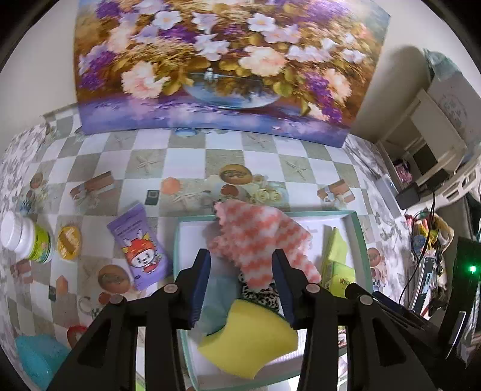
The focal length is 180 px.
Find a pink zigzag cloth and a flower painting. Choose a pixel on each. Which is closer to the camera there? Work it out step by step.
Pink zigzag cloth: pixel (265, 241), depth ≈ 18.0 cm
Flower painting: pixel (222, 63), depth ≈ 23.1 cm
Depths: 18.0 < 23.1
Closer to the camera: pink zigzag cloth
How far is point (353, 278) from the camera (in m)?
0.222
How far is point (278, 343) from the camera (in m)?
0.133
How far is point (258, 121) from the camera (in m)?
0.324
